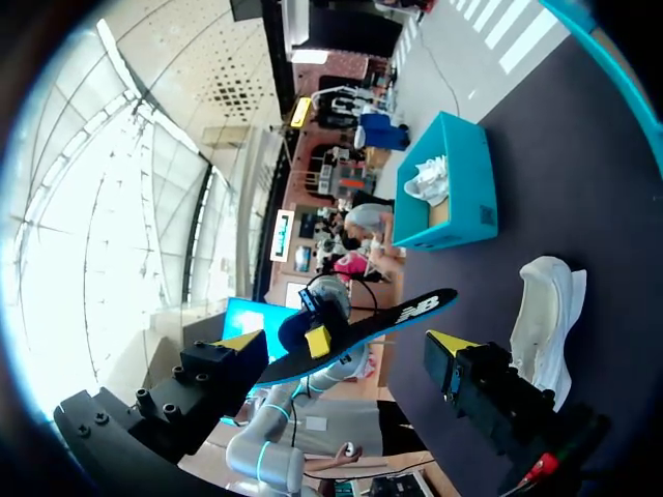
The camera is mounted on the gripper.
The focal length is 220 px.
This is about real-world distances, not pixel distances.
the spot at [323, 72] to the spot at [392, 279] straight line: 21 feet
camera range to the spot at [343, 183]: 17 feet
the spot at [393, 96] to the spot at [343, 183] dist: 8 feet
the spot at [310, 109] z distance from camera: 17 feet
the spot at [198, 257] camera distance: 17 feet
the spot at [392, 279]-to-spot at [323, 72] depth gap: 6 feet
